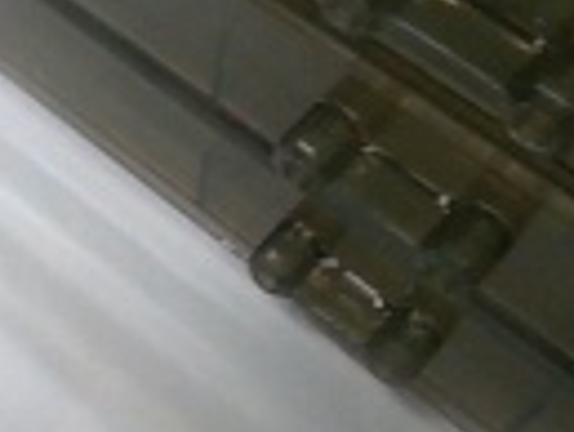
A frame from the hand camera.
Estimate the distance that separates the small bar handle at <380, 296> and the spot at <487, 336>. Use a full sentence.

The direct distance between the small bar handle at <380, 296> and the spot at <487, 336> works out to 20 mm.

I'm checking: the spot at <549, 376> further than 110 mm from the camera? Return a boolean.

true

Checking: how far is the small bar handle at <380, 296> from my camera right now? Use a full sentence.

The depth of the small bar handle at <380, 296> is 166 mm.

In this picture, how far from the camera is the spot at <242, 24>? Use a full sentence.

Relative to the camera, the spot at <242, 24> sits at a depth of 145 mm.

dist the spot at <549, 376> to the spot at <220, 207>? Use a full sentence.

The straight-line distance between the spot at <549, 376> and the spot at <220, 207> is 66 mm.

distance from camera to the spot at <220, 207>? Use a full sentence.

The spot at <220, 207> appears at a camera distance of 181 mm.

